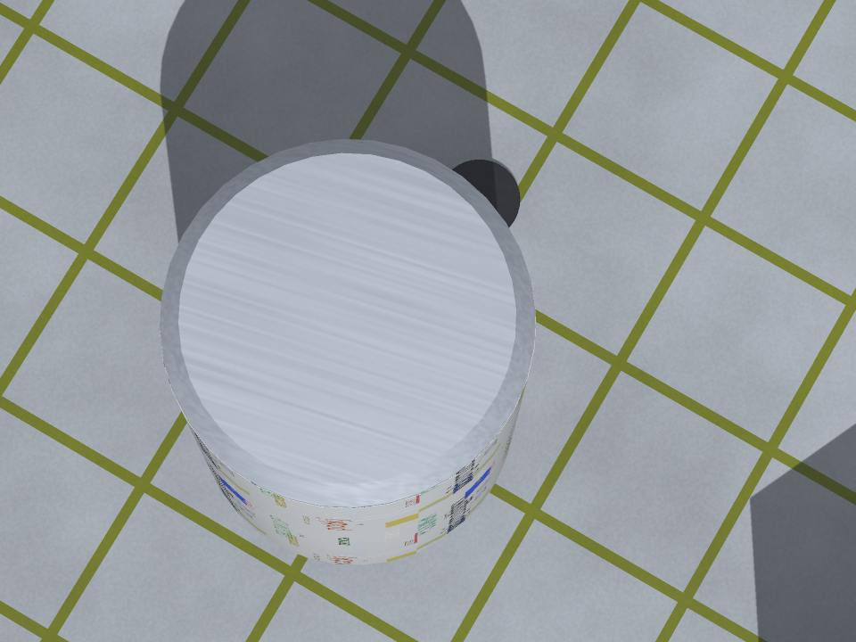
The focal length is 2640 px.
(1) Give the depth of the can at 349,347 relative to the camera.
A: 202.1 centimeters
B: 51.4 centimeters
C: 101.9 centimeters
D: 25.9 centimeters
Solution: B
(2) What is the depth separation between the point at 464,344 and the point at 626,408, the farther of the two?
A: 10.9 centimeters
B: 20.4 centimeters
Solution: A
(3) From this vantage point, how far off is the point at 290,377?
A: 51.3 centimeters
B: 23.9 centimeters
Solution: A
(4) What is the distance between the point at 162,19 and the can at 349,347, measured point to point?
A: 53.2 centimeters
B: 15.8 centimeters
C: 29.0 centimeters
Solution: B
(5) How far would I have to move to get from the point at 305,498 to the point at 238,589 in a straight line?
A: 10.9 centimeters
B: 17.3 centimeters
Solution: A
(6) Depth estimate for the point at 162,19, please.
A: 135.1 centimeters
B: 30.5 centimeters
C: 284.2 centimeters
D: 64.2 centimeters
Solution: D
